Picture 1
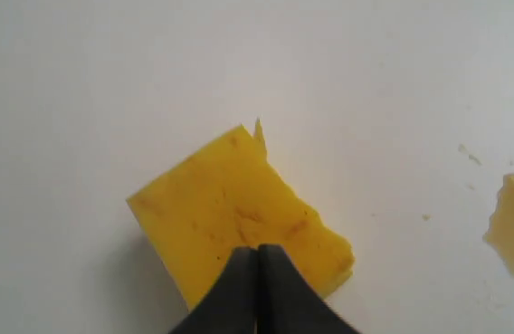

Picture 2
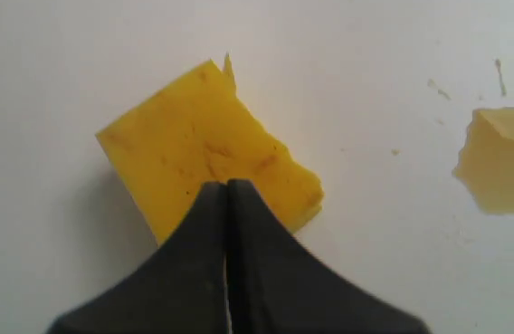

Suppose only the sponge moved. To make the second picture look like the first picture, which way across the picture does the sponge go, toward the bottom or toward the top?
Toward the bottom
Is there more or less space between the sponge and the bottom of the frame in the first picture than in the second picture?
Less
